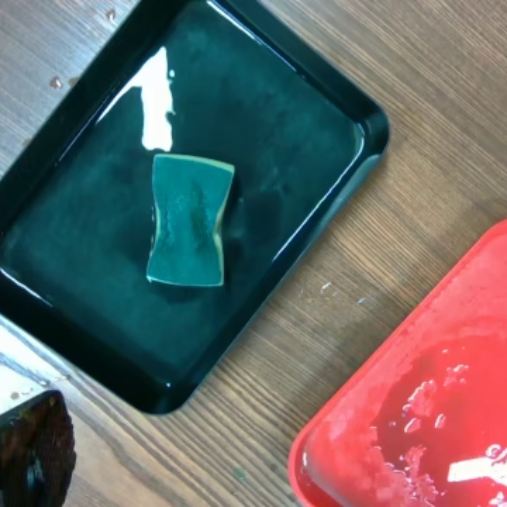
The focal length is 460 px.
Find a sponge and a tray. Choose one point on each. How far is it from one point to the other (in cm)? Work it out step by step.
Sponge: at (192, 178), depth ≈ 31.4 cm
Tray: at (204, 85), depth ≈ 33.7 cm
Difference in the image plane ≈ 7.3 cm
Depth difference = 33.7 - 31.4 = 2.3 cm
Total distance = sqrt(difference in the image plane^2 + depth difference^2) = sqrt(7.3^2 + 2.3^2) = 7.7 cm
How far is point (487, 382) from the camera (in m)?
0.381
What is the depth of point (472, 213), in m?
0.370
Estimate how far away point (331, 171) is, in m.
0.352
